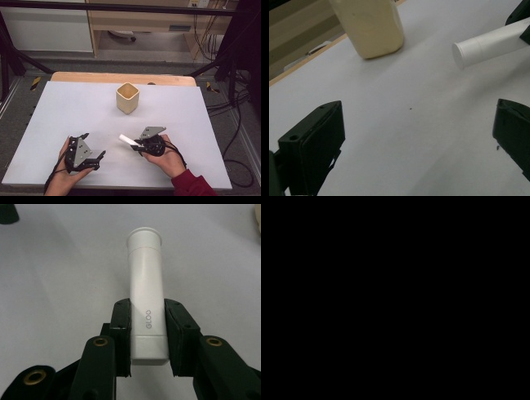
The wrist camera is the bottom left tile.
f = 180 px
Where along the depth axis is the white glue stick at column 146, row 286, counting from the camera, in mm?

86 millimeters

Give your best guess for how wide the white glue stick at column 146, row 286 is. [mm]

16 millimeters

